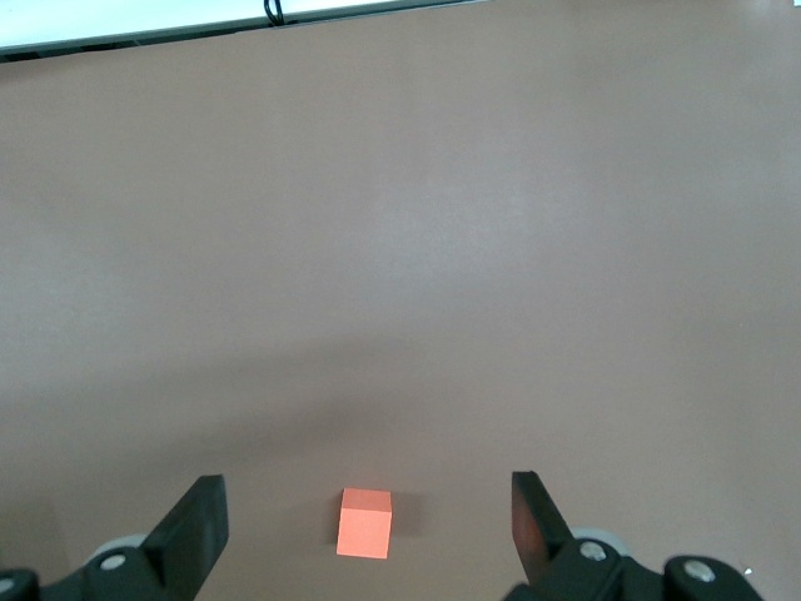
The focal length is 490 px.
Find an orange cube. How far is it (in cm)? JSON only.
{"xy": [364, 522], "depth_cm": 59.4}
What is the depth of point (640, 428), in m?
0.656
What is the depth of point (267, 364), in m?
0.633
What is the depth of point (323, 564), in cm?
64.8
